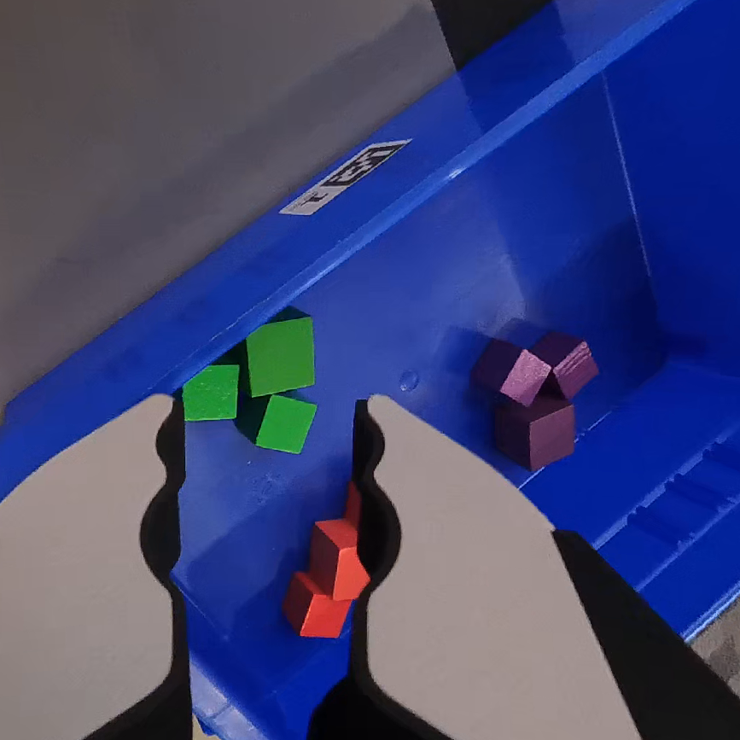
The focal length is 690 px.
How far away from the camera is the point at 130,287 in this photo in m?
0.229

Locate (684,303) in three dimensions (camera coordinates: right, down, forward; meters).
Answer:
(0.141, -0.027, 0.352)

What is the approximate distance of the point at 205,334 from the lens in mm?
155

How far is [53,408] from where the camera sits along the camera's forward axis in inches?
6.95

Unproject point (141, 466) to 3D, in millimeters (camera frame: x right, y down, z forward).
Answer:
(-36, 15, 100)

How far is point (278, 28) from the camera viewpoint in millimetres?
237

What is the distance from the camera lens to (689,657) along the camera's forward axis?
78 millimetres

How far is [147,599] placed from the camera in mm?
76

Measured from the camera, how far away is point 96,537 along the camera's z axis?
0.278ft

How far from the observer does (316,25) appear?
24.3cm

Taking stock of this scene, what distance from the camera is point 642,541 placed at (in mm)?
307
